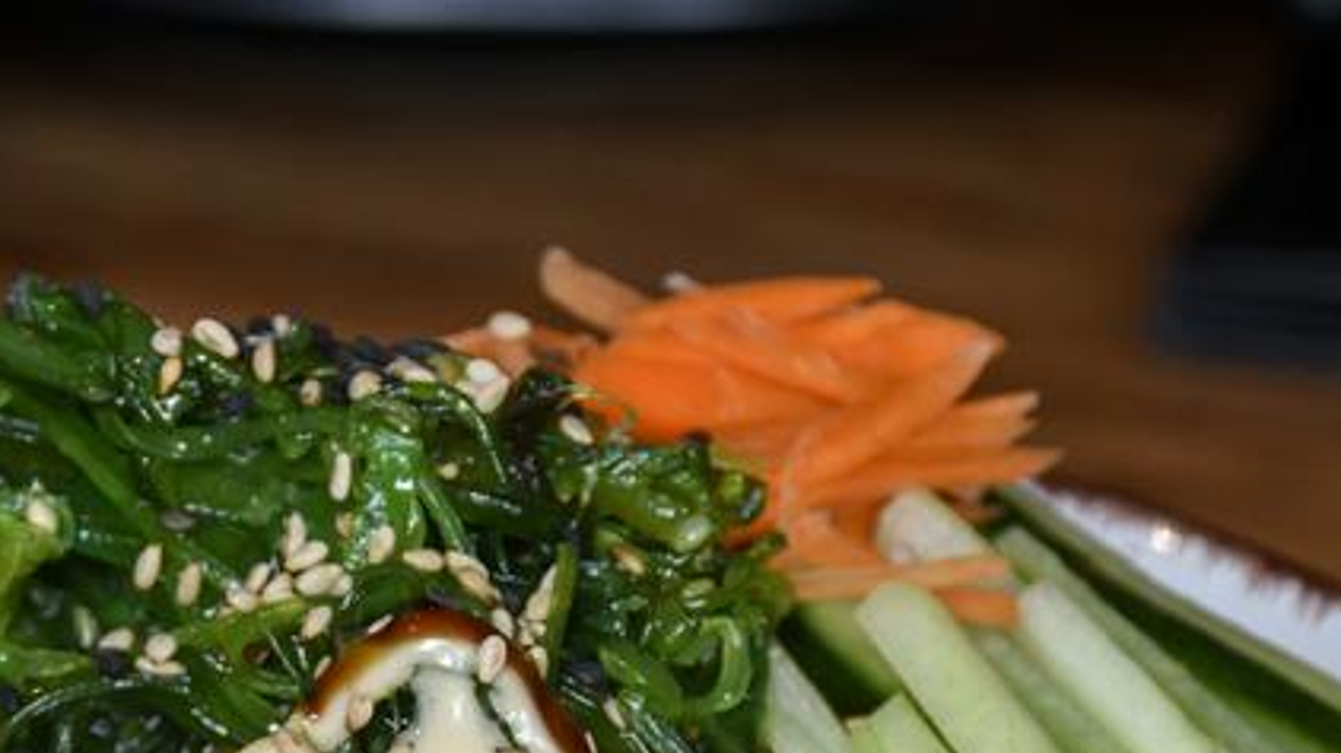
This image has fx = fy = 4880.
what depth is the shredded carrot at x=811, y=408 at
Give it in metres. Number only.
0.414
